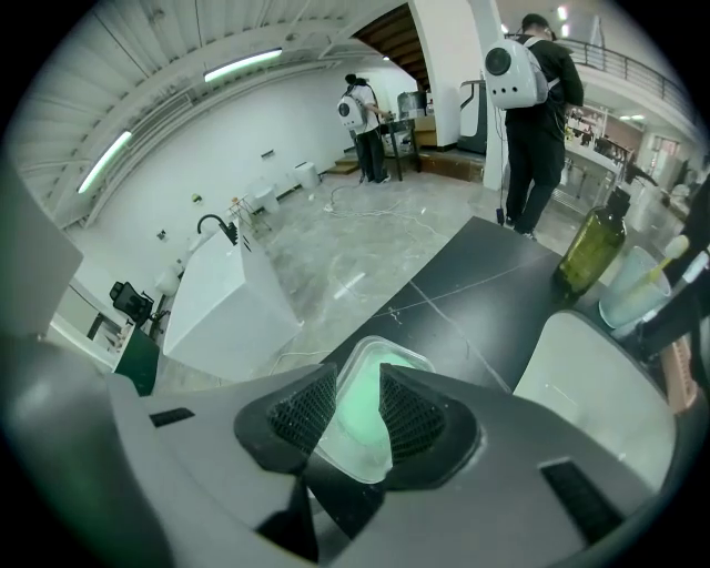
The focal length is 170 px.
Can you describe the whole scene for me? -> This is a fisheye view of a large, bright indoor space with white walls and a grey floor, seen over a gripper at a dark surface. People wearing white backpacks stand farther back, facing away or turned to the side. A white bathtub-like fixture with a black tap is on the left, and a bottle and a cup holding toothbrush-like items are on the right.
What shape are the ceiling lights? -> Long, straight, thin bars
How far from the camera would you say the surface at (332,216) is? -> About 6.9 ft
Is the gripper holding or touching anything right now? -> Its jaws are around a clear plastic container with something pale green in it, though it's hard to tell whether they are gripping it.
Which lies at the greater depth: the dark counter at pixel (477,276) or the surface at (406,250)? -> The surface at (406,250)
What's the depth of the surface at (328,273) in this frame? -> About 4.7 ft
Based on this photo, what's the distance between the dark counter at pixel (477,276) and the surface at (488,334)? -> About 0.3 ft
